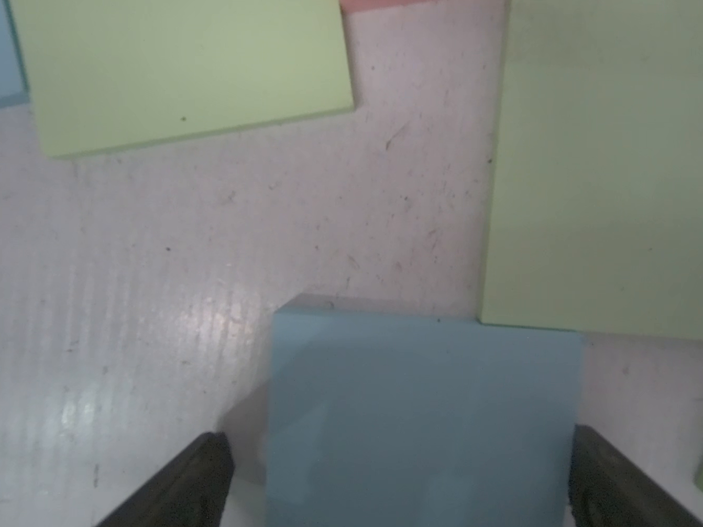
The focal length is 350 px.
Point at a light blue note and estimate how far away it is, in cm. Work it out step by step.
Location: (424, 412)
Opposite edges: (268, 423), (571, 444)
Span in the image = sqrt((571 - 268)^2 + (444 - 423)^2) = 304 px
Actual span: about 7.4 cm
Distance from the camera = focal length * actual span / span in the image = 350 * 7.4 / 304 = 8.5 cm
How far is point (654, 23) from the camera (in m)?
0.084
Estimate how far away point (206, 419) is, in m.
0.096
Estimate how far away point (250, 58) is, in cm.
8.5
